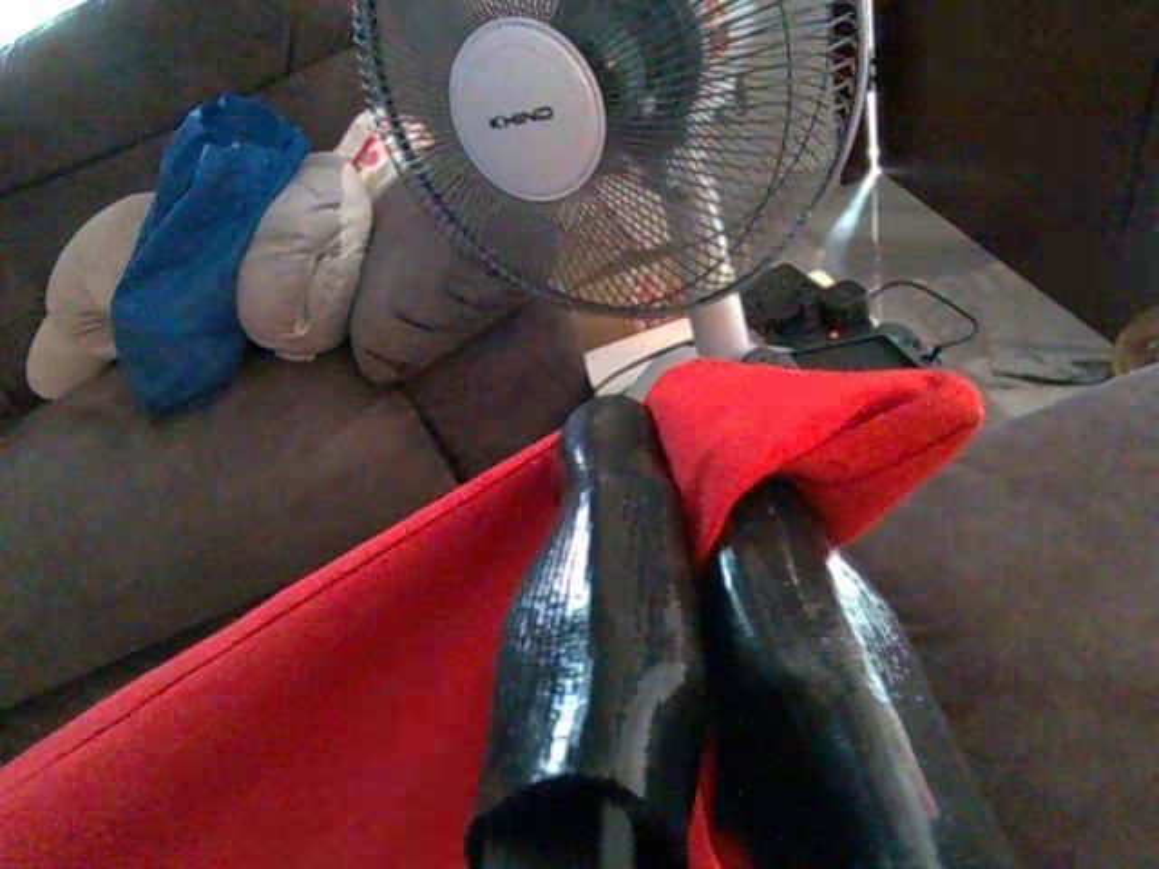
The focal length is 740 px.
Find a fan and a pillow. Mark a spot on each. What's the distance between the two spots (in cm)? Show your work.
Fan: at (622, 154), depth ≈ 45.9 cm
Pillow: at (308, 248), depth ≈ 81.1 cm
Difference across the image ≈ 32.4 cm
Depth difference = 81.1 - 45.9 = 35.2 cm
Distance = √(difference across the image² + depth difference²) = √(32.4² + 35.2²) = 47.8 cm
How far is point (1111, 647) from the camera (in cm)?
27.4
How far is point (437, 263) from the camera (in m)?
0.752
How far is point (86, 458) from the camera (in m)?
0.864
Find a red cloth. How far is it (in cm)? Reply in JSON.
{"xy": [319, 705], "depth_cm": 9.5}
